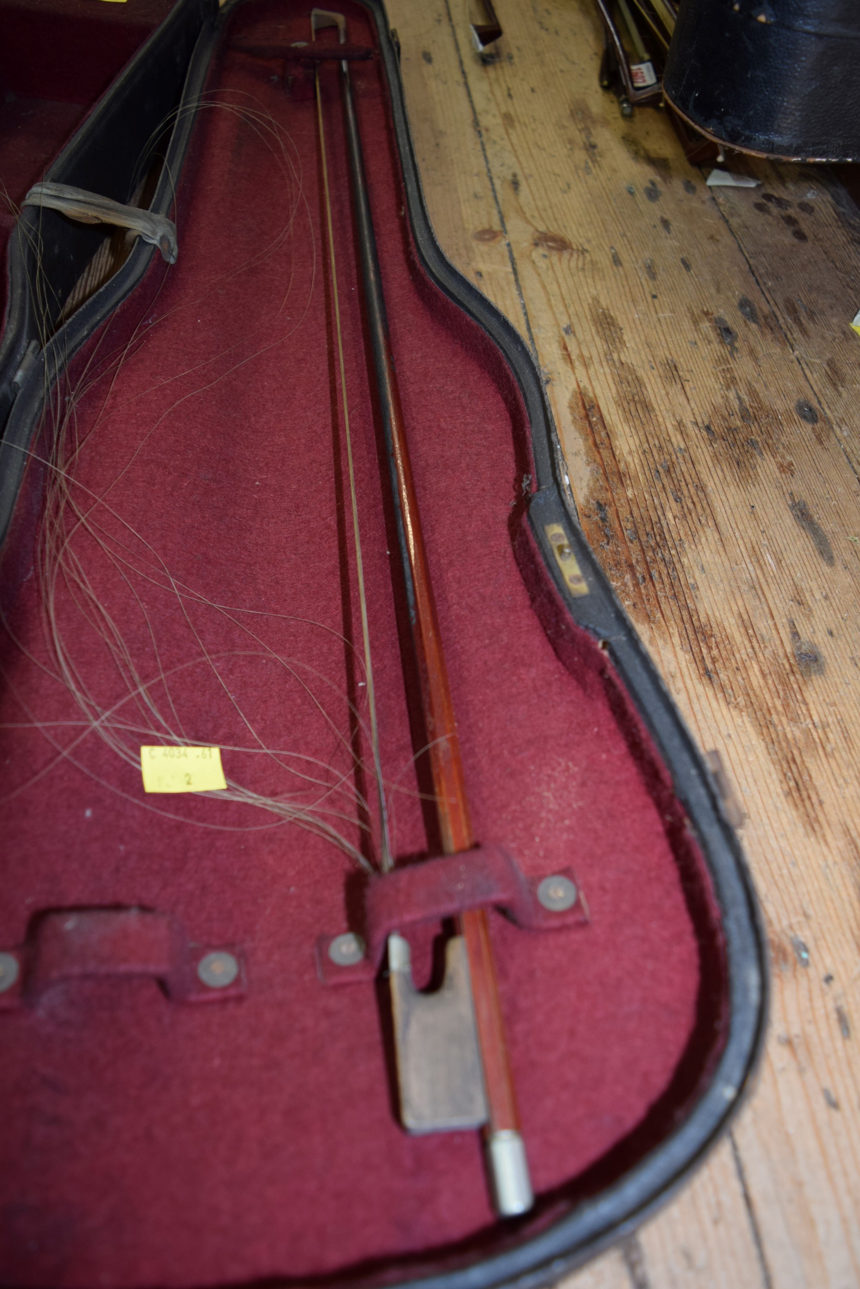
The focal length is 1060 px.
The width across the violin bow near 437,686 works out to 1.3 inches.
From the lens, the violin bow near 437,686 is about 18.5 inches away.
